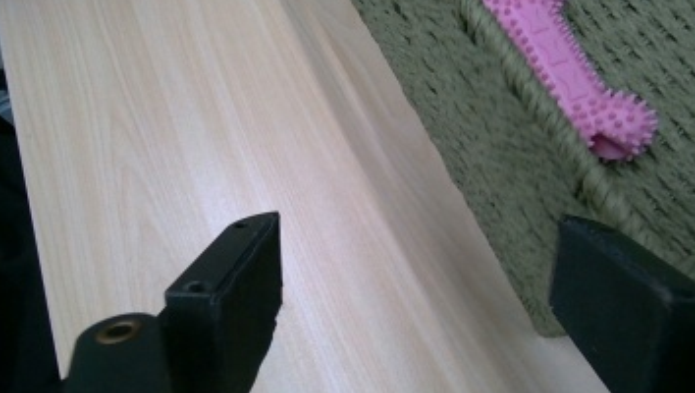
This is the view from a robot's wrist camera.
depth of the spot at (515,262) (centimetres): 18
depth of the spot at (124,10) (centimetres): 33
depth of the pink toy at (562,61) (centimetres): 20
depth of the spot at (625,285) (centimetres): 7
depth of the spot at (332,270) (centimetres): 22
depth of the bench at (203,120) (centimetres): 28
